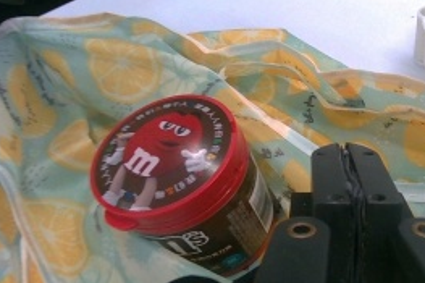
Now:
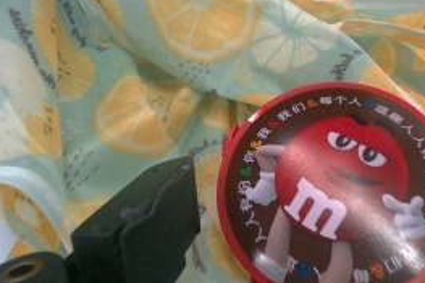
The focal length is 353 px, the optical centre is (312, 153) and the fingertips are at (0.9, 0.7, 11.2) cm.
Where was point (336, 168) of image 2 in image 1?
[159, 139]
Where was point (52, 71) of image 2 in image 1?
[20, 115]
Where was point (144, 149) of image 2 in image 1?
[82, 165]
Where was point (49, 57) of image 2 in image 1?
[18, 106]
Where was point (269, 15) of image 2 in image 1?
[166, 65]
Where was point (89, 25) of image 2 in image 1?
[56, 90]
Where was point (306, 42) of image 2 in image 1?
[191, 80]
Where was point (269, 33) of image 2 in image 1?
[169, 77]
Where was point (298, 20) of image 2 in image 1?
[183, 66]
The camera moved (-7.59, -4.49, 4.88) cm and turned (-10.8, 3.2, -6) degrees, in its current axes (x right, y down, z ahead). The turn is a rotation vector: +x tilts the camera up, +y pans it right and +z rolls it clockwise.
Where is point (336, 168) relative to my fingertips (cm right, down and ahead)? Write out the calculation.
In image 1: (159, 139)
Lens distortion: small
Corrected for the turn = (159, 139) rotated by (10.8, -3.2, 6) degrees = (136, 52)
Disparity in x = 136 - 336 = -200 px
Pixels from centre = 136 - 312 = -176 px
Depth = (focal length * move right - pixels from centre * move ahead) / disparity = (353 * (-7.59) - (-176) * 4.88) / (-200) = (-2679.27 - (-858.88)) / (-200) = -1820.39 / (-200) = 9.1 cm
Right of the camera = (x - centre x) * depth / focal length = (336 - 312) * 9.1 / 353 = 0.6 cm
Down from the camera = (y - centre y) * depth / focal length = (168 - 153) * 9.1 / 353 = 0.4 cm
From the fingertips = (right, down, depth) - fingertips = (0.6, 0.4, 9.1) - (0.9, 0.7, 11.2) = (-0.3, -0.3, -2.1) cm
Is that point where the fingertips would close? yes
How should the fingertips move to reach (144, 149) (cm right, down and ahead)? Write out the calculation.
In image 1: (82, 165)
Lens distortion: small
Corrected for the turn = (82, 165) rotated by (10.8, -3.2, 6) degrees = (52, 70)
Disparity in x = 52 - 144 = -92 px
Pixels from centre = 52 - 312 = -260 px
Depth = (focal length * move right - pixels from centre * move ahead) / disparity = (353 * (-7.59) - (-260) * 4.88) / (-92) = (-2679.27 - (-1268.8)) / (-92) = -1410.47 / (-92) = 15.3 cm
Right of the camera = (x - centre x) * depth / focal length = (144 - 312) * 15.3 / 353 = -7.3 cm
Down from the camera = (y - centre y) * depth / focal length = (149 - 153) * 15.3 / 353 = -0.2 cm
From the fingertips = (right, down, depth) - fingertips = (-7.3, -0.2, 15.3) - (0.9, 0.7, 11.2) = (-8.2, -0.9, 4.1) cm
Is that point where the fingertips would close? no
